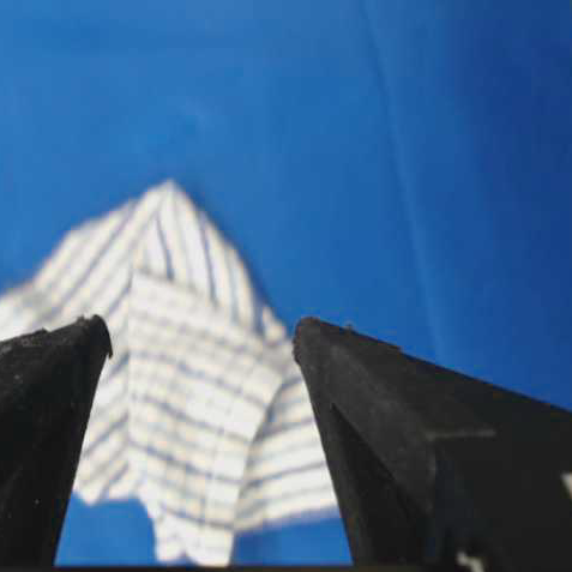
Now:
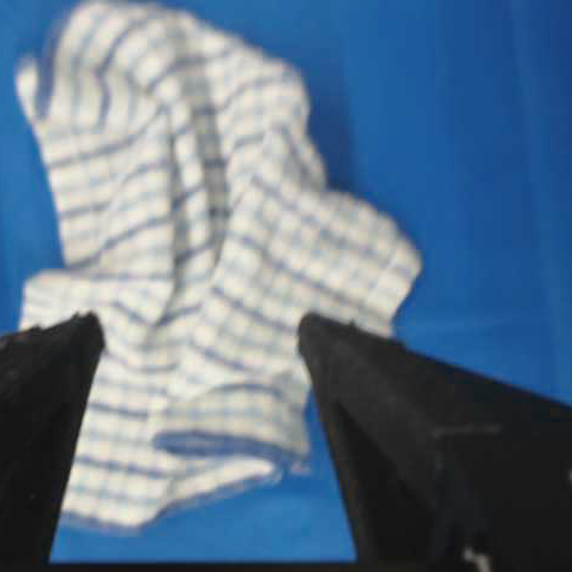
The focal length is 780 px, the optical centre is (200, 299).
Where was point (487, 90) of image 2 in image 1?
[390, 283]
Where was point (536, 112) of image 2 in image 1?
[431, 299]
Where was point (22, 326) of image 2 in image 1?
hidden
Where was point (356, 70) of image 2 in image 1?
[287, 269]
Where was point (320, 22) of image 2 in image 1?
[258, 234]
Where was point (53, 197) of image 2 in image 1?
hidden
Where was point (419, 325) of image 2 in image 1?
hidden
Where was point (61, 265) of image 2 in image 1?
hidden
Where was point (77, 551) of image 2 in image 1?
out of view
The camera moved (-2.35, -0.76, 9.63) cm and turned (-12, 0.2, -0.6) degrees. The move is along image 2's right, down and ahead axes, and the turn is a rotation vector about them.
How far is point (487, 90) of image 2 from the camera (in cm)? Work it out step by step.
Match in image 1: (390, 283)
Lens distortion: small
Corrected for the turn = (390, 283) rotated by (12, -0.2, 0.6) degrees = (393, 119)
Disparity in x = 393 - 487 = -94 px
Pixels from centre = 393 - 200 = 193 px
Depth = (focal length × move right - pixels from centre × move ahead) / disparity = (780 × (-2.35) - 193 × 9.63) / (-94) = (-1833 - 1858.59) / (-94) = -3691.59 / (-94) = 39.3 cm
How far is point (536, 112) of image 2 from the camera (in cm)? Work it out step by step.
Match in image 1: (431, 299)
Lens distortion: small
Corrected for the turn = (431, 299) rotated by (12, -0.2, 0.6) degrees = (434, 136)
Disparity in x = 434 - 536 = -102 px
Pixels from centre = 434 - 200 = 234 px
Depth = (focal length × move right - pixels from centre × move ahead) / disparity = (780 × (-2.35) - 234 × 9.63) / (-102) = (-1833 - 2253.42) / (-102) = -4086.42 / (-102) = 40.1 cm
